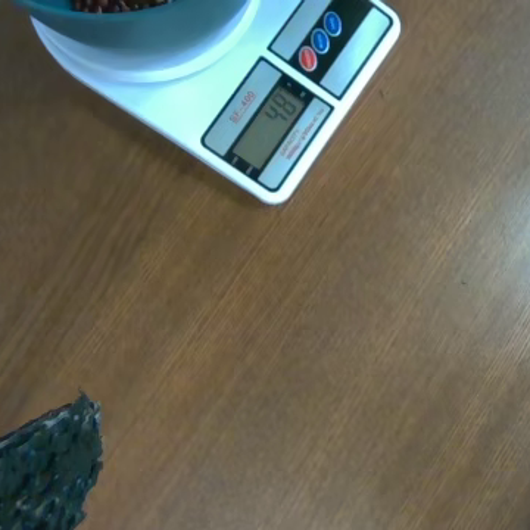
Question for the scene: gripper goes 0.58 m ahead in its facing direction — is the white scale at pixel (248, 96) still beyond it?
no
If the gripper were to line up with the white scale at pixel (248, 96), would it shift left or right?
left
